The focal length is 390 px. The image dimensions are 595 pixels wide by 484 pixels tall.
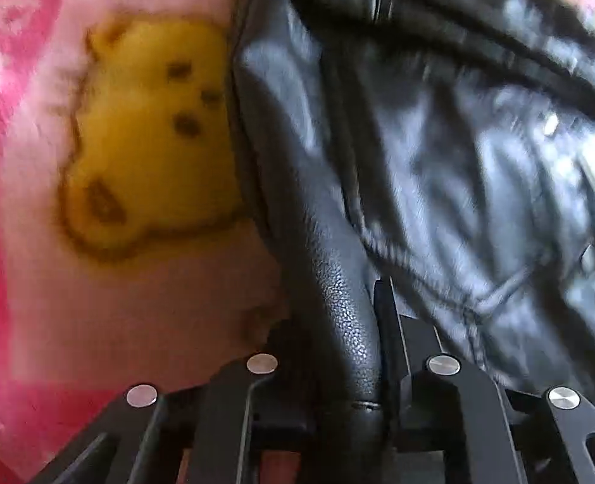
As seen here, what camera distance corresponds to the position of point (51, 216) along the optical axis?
0.427 ft

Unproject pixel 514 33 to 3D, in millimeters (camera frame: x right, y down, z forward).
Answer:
(164, -159, 234)

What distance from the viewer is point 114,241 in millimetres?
136

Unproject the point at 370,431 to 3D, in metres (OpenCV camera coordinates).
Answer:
(0.015, 0.042, 0.078)

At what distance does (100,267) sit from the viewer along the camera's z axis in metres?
0.132

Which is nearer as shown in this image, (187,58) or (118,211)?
(118,211)

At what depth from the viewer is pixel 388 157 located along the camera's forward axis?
179mm

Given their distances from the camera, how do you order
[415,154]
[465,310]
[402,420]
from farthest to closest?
[415,154] > [465,310] > [402,420]

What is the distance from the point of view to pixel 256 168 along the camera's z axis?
12.8cm

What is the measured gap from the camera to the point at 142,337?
5.08 inches

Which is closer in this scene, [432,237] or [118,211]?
[118,211]

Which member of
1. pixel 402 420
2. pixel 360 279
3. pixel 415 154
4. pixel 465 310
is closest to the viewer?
pixel 402 420

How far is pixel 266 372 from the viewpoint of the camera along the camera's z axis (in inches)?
3.24

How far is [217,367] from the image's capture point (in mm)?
134

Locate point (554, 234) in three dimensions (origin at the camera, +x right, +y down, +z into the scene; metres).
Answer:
(0.153, -0.001, 0.198)

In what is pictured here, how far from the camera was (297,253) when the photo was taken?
10.6 centimetres

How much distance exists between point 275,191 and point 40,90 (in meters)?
0.133

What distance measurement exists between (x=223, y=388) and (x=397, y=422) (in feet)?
0.118

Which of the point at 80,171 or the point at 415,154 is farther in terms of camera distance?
the point at 415,154

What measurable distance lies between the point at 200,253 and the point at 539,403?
12.1 centimetres

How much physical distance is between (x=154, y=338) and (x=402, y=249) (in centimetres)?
10.7

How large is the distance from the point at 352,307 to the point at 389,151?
0.352ft

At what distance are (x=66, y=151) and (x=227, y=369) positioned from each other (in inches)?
4.65
